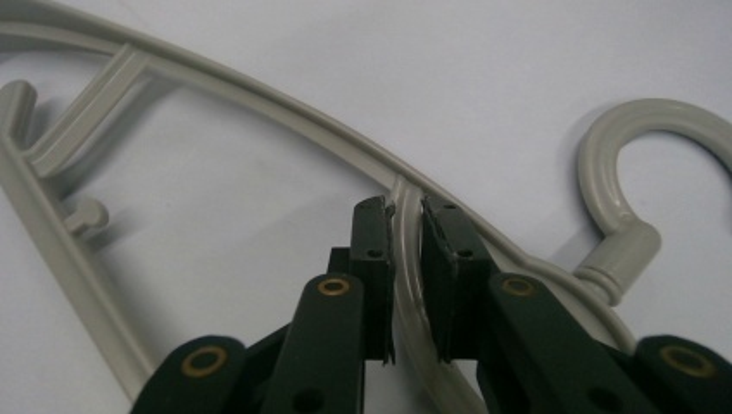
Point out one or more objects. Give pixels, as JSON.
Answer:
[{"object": "grey hanger", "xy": [259, 95]}]

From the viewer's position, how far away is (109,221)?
0.101m

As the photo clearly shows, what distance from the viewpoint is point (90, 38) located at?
0.130 metres

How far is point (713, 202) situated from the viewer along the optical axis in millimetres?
102

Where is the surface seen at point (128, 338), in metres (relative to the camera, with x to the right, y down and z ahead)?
(-0.057, 0.032, 0.090)

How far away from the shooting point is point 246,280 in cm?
9.5

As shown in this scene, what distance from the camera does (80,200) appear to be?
101mm

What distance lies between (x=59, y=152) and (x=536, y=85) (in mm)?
154

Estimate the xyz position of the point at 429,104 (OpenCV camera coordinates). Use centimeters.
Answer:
(2.2, -3.6, 13.1)

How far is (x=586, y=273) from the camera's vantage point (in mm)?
92

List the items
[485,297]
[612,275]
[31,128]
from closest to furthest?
[485,297]
[612,275]
[31,128]

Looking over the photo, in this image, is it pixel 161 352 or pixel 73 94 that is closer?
pixel 161 352

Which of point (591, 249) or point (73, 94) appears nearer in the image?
point (591, 249)

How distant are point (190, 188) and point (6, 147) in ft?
0.188

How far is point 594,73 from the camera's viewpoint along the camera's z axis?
0.441 ft

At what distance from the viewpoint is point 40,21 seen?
0.134 meters

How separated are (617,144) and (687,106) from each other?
0.029 metres

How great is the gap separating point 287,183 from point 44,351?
0.071 meters
